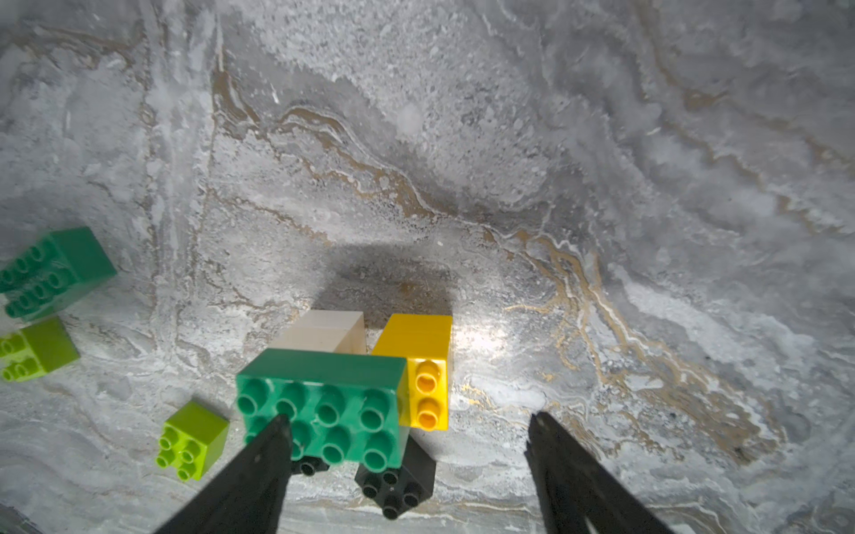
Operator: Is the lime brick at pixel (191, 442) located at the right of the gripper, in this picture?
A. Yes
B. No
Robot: B.
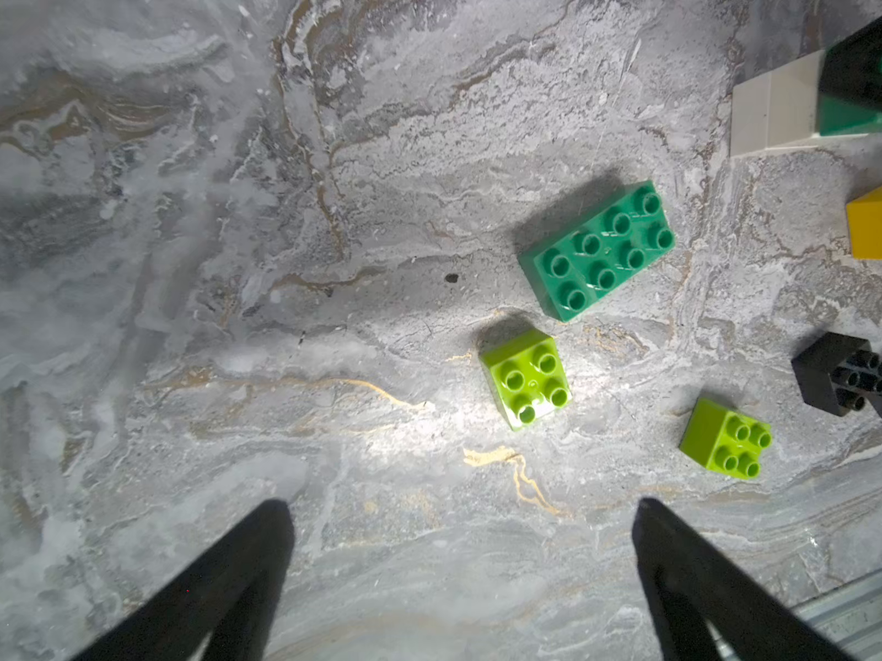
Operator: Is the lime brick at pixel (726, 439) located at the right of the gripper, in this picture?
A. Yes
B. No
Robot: A.
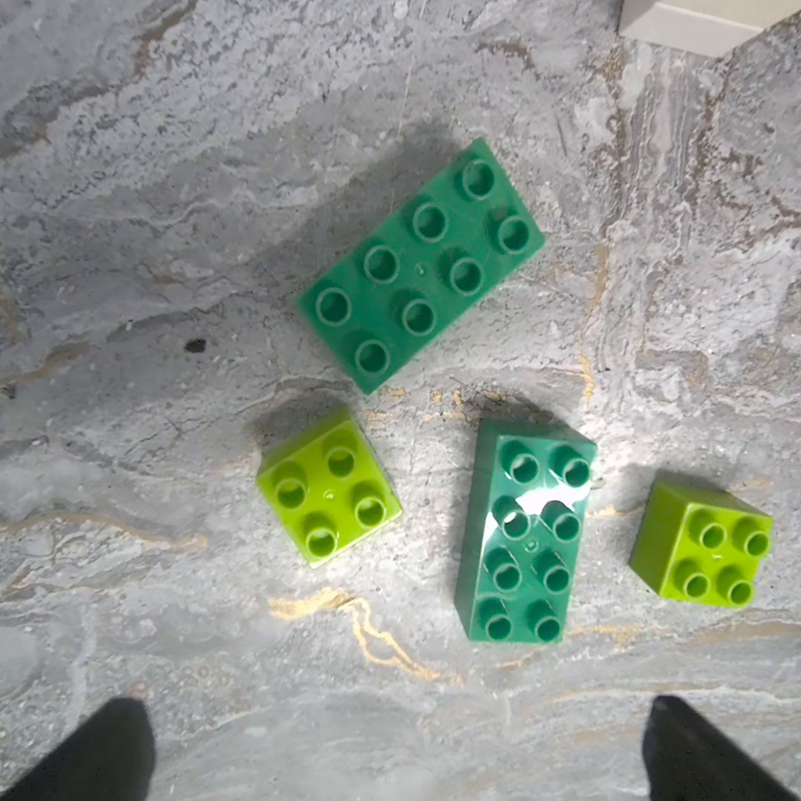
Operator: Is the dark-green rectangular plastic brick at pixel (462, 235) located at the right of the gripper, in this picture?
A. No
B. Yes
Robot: B.
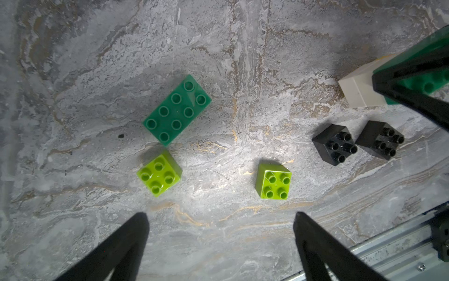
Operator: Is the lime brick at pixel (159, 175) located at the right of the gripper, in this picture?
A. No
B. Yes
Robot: A.
